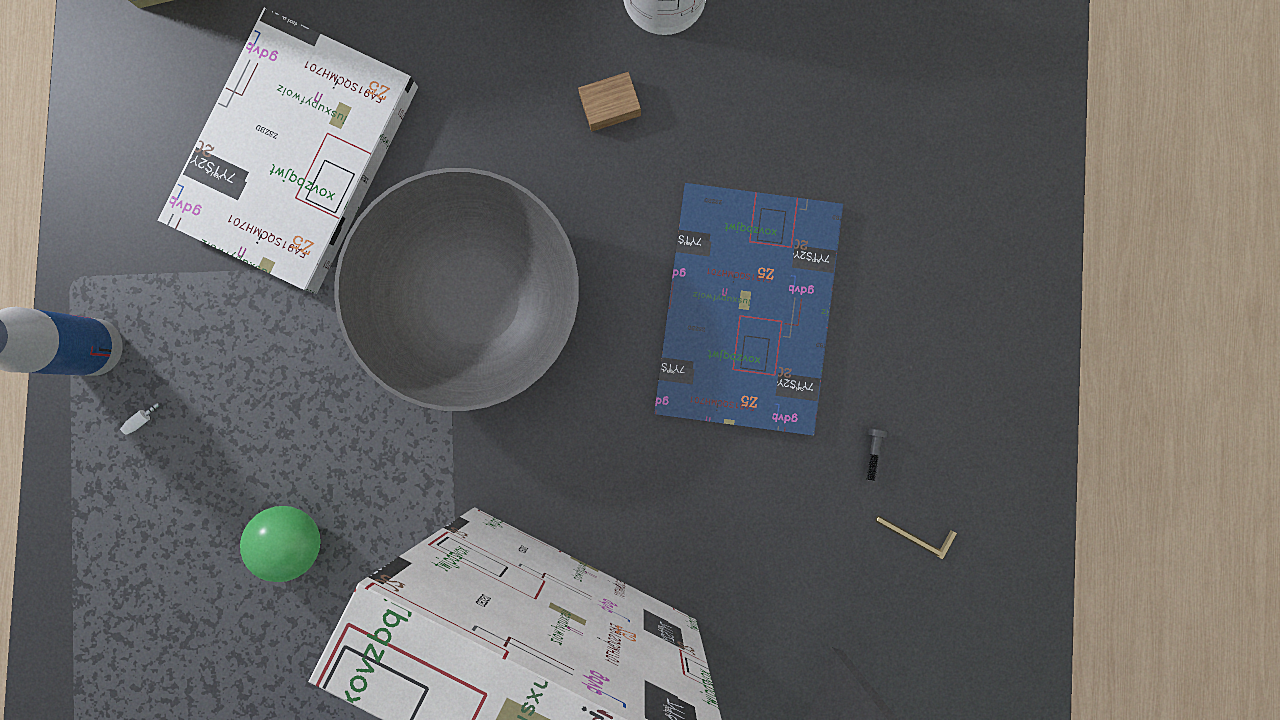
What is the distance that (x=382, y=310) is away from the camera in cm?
71.6

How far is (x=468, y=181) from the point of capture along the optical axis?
2.262 feet

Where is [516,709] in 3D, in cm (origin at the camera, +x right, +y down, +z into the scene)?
(-5.7, 16.1, 43.0)

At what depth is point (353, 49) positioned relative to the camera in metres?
0.726

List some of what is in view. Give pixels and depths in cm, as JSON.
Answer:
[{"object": "book", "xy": [289, 151], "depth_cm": 72.3}, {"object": "box", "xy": [511, 637], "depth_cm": 46.5}]

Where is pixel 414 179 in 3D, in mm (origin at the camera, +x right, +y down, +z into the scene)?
(-162, -130, 671)

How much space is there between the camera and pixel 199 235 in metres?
0.720

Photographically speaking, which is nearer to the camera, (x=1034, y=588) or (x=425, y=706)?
(x=425, y=706)

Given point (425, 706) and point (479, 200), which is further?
point (479, 200)

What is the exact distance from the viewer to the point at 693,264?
28.88 inches

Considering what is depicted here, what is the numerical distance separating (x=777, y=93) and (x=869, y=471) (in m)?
0.310

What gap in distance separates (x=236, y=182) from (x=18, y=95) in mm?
908

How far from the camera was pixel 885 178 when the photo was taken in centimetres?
74.8

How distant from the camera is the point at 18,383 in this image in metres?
1.343

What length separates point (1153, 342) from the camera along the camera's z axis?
134.5 centimetres

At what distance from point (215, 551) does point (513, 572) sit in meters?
0.291

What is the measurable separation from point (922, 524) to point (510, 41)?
507mm

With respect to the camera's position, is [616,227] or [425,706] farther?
[616,227]
